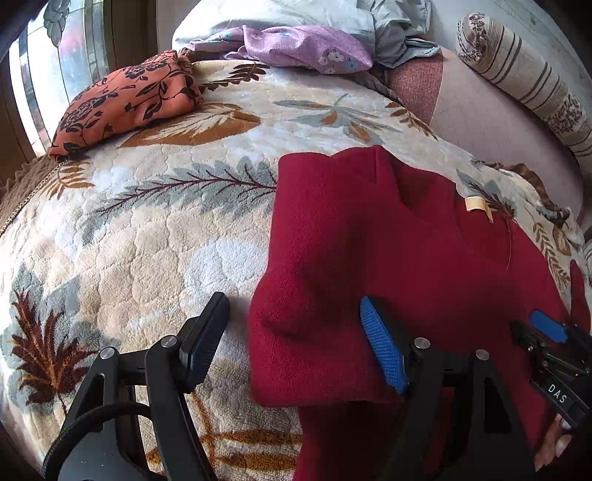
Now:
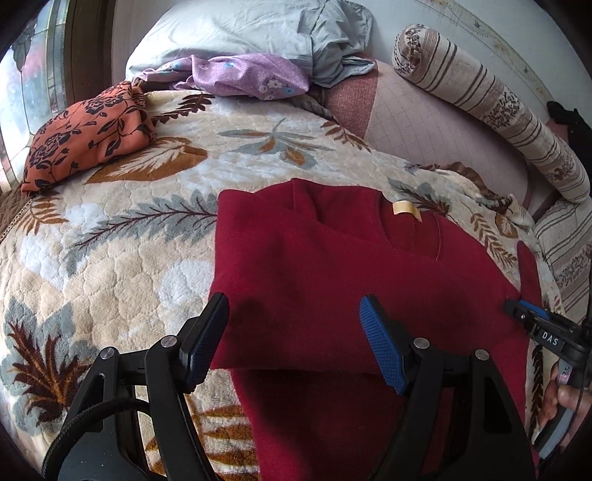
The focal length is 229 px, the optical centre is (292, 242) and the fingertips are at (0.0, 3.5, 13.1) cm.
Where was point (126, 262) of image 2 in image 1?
[149, 234]
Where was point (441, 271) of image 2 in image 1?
[505, 280]
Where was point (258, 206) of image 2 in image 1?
[333, 173]
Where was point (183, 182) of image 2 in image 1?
[230, 148]
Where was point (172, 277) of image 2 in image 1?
[204, 257]
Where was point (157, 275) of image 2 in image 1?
[185, 253]
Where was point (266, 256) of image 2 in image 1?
[337, 241]
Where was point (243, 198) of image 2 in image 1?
[315, 161]
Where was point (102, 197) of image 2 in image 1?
[135, 161]
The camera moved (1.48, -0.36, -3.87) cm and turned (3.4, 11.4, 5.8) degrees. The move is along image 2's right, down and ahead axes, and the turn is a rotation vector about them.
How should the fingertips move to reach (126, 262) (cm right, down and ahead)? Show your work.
Match in image 1: (149, 234)
Lens distortion: too large to triangulate
Estimated depth: about 15.2 cm
Right of the camera: about -13.8 cm
Down from the camera: about 1.7 cm
From the fingertips = (right, down, depth) - fingertips = (-13.8, 1.7, 15.2) - (0.0, 3.5, 13.1) = (-13.8, -1.8, 2.1) cm
If I closed now, would that point be between the fingertips? no
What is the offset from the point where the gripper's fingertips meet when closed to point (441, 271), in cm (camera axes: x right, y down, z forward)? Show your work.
Match in image 1: (505, 280)
Lens distortion: too large to triangulate
Estimated depth: about 20.4 cm
Right of the camera: about 15.7 cm
Down from the camera: about 3.1 cm
From the fingertips = (right, down, depth) - fingertips = (15.7, 3.1, 20.4) - (0.0, 3.5, 13.1) = (15.7, -0.4, 7.3) cm
If I closed now, would that point be between the fingertips? no
